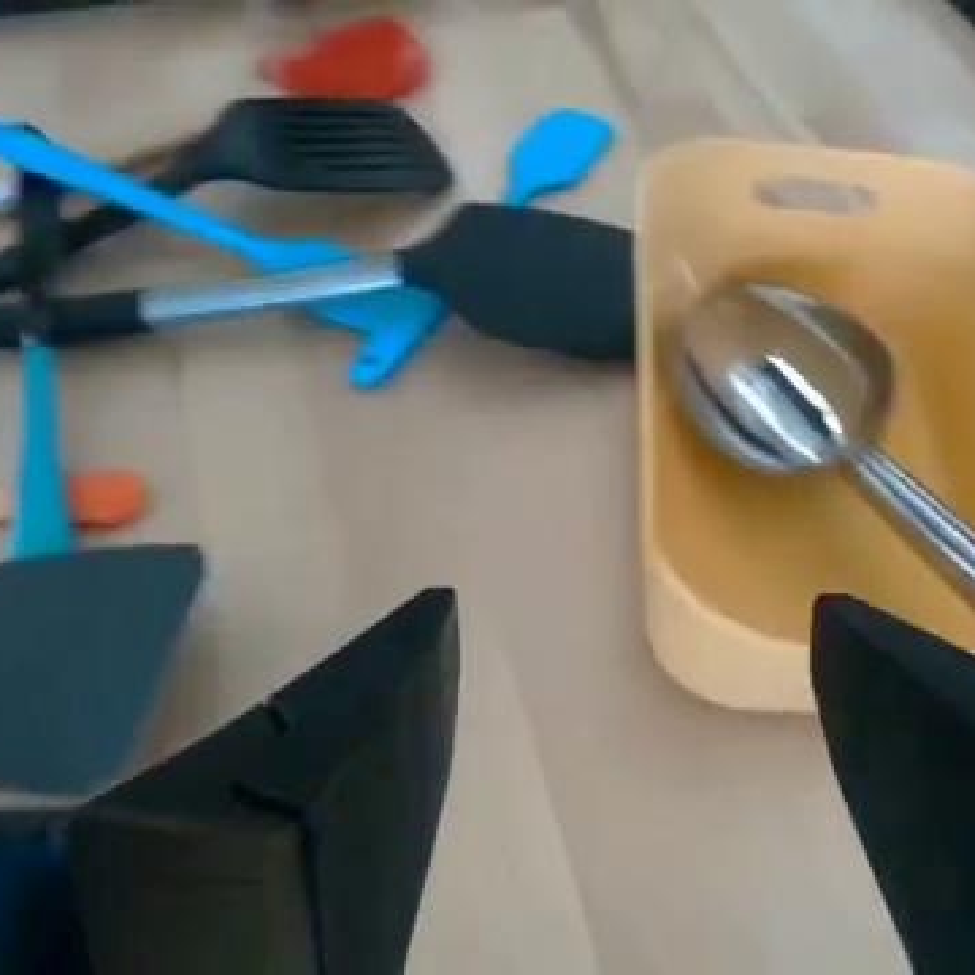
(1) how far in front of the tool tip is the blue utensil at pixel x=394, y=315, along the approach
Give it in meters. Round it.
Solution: 0.27 meters
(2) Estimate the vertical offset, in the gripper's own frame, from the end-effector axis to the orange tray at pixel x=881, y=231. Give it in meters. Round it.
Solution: 0.03 meters up
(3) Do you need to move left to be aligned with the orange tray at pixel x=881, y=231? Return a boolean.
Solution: false
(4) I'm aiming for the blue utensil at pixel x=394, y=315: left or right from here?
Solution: left
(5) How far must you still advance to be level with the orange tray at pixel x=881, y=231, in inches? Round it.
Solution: 11 inches
